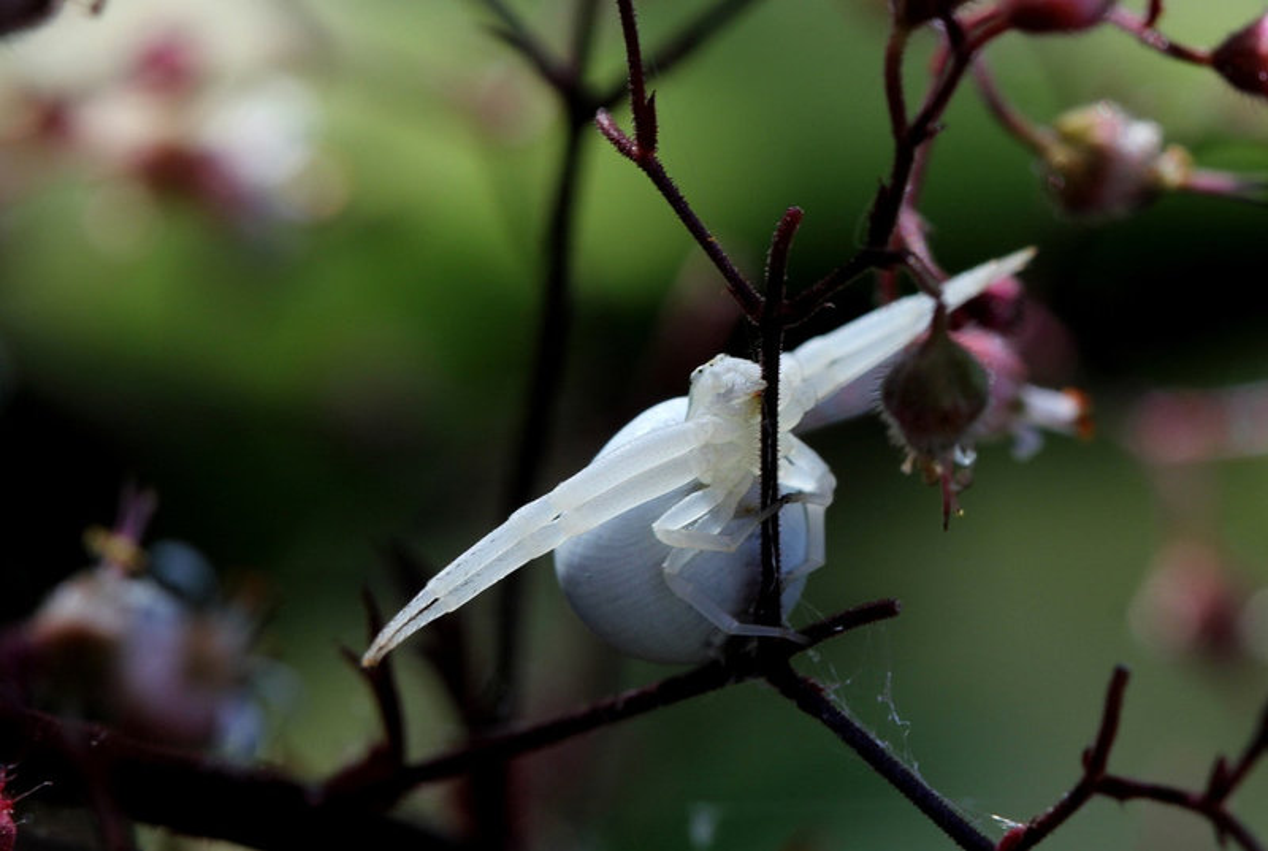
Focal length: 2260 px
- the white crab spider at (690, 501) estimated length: 2 centimetres
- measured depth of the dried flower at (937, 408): 5 centimetres
